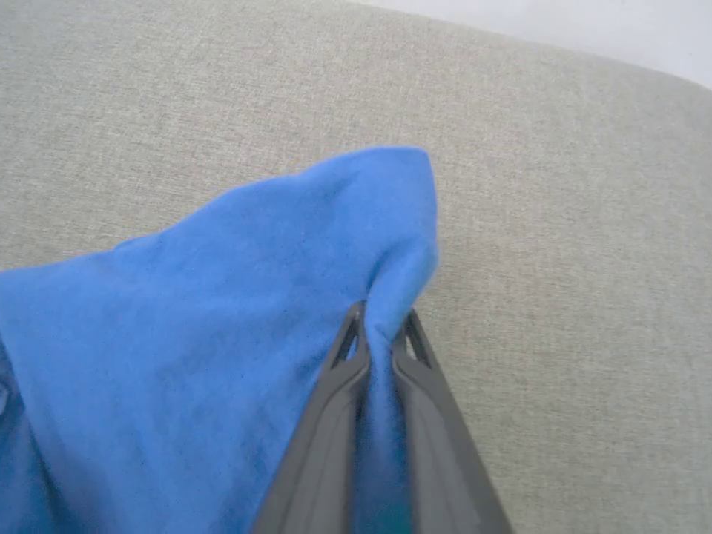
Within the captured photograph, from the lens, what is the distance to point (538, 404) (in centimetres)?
18.3

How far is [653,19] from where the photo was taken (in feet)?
1.256

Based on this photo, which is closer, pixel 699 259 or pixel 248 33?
pixel 699 259

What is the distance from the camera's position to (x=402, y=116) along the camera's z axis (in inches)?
9.80

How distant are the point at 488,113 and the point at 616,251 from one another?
13.0 cm

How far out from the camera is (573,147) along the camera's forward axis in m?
0.255

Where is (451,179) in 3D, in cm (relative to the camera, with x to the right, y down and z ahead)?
(6.1, -5.6, 23.0)

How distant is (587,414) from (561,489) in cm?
3.9

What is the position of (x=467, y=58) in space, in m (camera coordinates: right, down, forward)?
(0.091, -0.170, 0.288)

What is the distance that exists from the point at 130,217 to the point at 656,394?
30.5cm

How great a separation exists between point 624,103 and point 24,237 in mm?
427

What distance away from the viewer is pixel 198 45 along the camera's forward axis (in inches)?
10.45

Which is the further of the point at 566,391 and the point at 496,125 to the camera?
the point at 496,125

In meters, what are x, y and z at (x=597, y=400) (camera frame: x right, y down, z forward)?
(0.129, 0.072, 0.185)

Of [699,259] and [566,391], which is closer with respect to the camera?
[566,391]

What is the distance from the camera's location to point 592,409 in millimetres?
184

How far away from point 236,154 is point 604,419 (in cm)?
25.5

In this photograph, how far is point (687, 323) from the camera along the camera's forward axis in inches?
8.09

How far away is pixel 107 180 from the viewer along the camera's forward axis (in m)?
0.212

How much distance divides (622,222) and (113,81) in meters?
0.350

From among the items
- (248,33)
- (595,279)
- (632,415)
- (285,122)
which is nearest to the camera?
(632,415)

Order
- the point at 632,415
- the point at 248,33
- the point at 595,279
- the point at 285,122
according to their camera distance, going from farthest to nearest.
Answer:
the point at 248,33, the point at 285,122, the point at 595,279, the point at 632,415

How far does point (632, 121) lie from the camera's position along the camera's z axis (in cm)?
27.7
